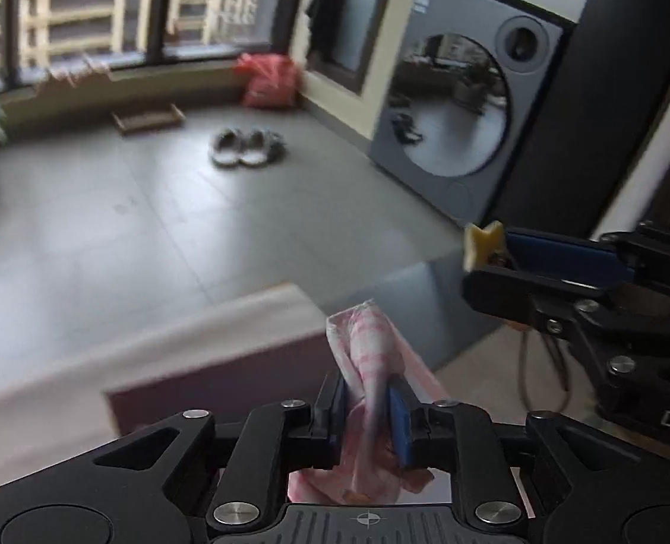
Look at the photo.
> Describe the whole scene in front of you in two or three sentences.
My gripper is holding a pink and white checked cloth, and another black gripper reaches in from the right. Beyond them is a grey tiled floor with a pair of shoes on it and a red bag by the wall. A grey front-loading washing machine stands on the right, and there are windows at the back.
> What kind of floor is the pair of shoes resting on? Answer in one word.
Tile
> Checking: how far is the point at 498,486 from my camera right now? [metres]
0.06
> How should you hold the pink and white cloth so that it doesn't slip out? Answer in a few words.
Pinch its bunched fabric firmly.
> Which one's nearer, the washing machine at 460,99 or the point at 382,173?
washing machine at 460,99
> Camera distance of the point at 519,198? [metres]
1.34
